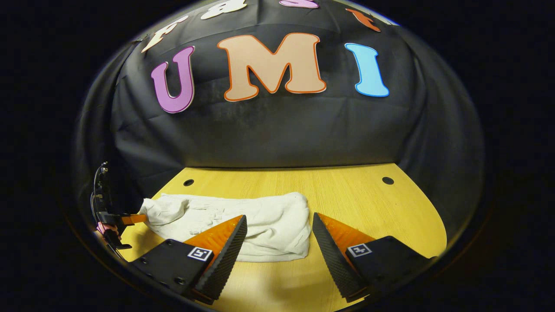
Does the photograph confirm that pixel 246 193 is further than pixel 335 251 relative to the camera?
Yes

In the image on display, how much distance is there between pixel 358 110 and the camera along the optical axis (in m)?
0.41

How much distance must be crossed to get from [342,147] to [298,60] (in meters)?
0.40

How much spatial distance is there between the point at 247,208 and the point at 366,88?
2.040 ft

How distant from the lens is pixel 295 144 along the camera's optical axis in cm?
50.7

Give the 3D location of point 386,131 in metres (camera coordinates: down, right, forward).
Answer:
(-0.136, 0.454, 0.433)

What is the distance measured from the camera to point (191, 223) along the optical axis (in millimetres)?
314

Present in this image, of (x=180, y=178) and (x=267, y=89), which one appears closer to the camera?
(x=267, y=89)

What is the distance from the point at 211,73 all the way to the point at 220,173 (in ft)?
1.55

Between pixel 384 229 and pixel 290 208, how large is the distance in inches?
11.03

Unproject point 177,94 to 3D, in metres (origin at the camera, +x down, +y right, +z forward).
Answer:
(-0.288, -0.385, 0.372)

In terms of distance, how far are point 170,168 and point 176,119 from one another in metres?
0.32

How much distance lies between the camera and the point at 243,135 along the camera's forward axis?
0.50 meters

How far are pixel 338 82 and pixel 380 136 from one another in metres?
0.30

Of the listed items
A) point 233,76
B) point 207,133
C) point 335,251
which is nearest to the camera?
point 335,251

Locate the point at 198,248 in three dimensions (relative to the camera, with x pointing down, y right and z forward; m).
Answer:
(0.074, -0.058, 0.068)

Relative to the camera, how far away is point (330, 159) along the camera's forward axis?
1.733 ft

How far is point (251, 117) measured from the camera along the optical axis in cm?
46.0

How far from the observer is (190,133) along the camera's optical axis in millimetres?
494

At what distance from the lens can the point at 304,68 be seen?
0.36m

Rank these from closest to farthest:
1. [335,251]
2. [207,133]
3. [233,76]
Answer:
[335,251] < [233,76] < [207,133]

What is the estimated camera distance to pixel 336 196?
0.41 m

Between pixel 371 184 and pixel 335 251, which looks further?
pixel 371 184
